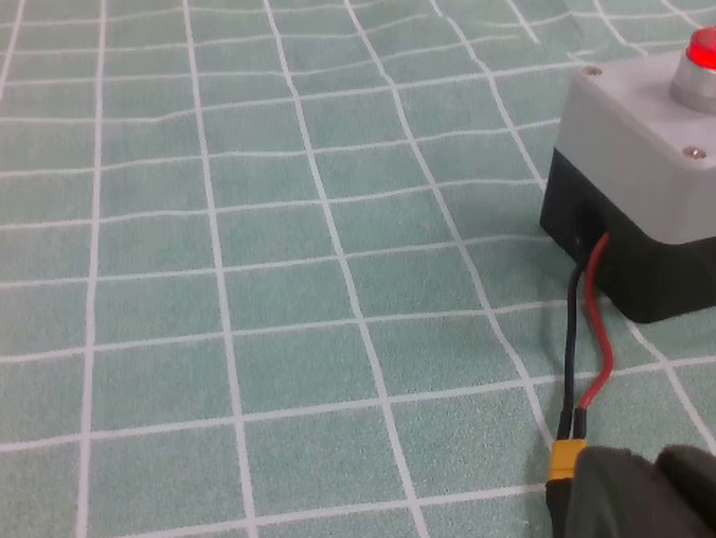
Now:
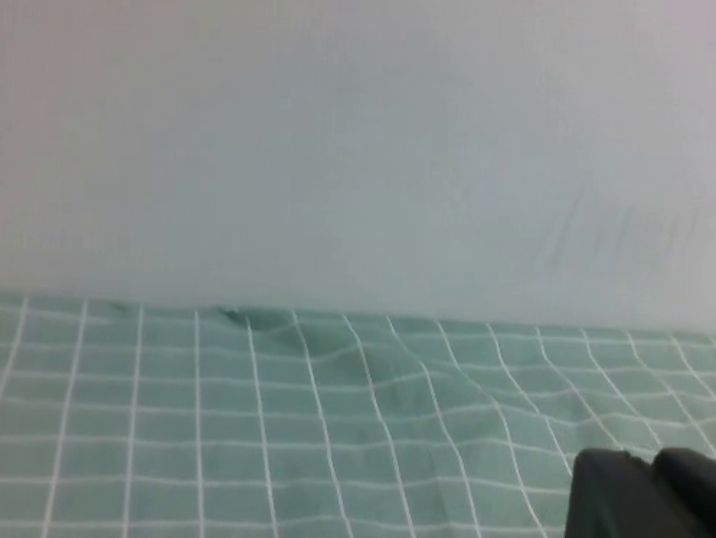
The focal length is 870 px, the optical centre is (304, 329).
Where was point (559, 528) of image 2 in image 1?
[697, 3]
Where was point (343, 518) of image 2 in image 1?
[438, 14]
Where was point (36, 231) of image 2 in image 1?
out of view
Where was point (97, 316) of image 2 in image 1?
out of view
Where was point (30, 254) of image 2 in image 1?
out of view
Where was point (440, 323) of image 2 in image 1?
out of view
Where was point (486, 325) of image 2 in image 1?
out of view
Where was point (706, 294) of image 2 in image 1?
out of view
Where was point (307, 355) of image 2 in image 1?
out of view
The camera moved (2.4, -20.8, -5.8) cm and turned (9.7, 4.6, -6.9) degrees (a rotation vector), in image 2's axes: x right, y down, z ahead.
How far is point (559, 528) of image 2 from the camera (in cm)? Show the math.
In image 1: (697, 3)
Lens distortion: small
With the camera's turn undone = (697, 3) rotated by (-9.7, -4.6, 6.9) degrees = (626, 211)
Disparity in y = 211 - 528 = -317 px
Pixels from centre = 211 - 329 = -118 px
Depth = (focal length * move down - pixels from centre * move ahead) / disparity = (870 * (-20.8) - (-118) * (-5.8)) / (-317) = (-18096 - 684.4) / (-317) = -18780.4 / (-317) = 59.2 cm
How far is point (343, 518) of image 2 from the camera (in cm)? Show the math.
In image 1: (438, 14)
Lens distortion: small
With the camera's turn undone = (438, 14) rotated by (-9.7, -4.6, 6.9) degrees = (389, 187)
Disparity in y = 187 - 518 = -331 px
Pixels from centre = 187 - 329 = -142 px
Depth = (focal length * move down - pixels from centre * move ahead) / disparity = (870 * (-20.8) - (-142) * (-5.8)) / (-331) = (-18096 - 823.6) / (-331) = -18919.6 / (-331) = 57.2 cm
